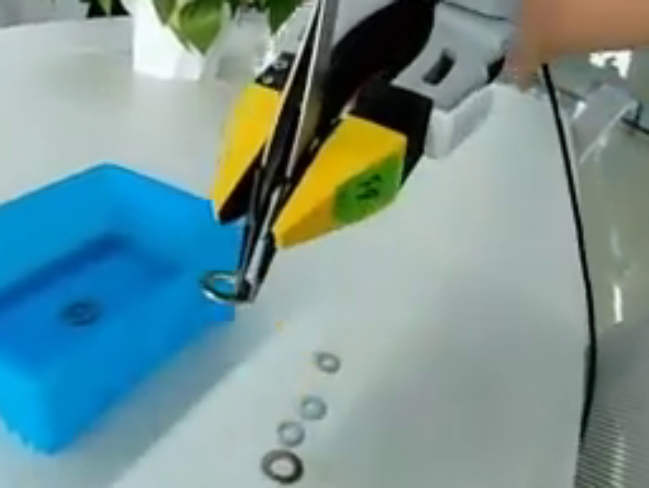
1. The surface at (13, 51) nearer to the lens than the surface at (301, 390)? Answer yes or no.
no
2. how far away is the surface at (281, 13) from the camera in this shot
Roughly 716 millimeters from the viewpoint.
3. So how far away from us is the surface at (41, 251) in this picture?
It's 285 millimeters away.
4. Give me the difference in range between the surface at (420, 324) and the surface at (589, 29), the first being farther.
About 87 millimeters further away.
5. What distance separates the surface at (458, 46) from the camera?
Roughly 188 millimeters from the viewpoint.
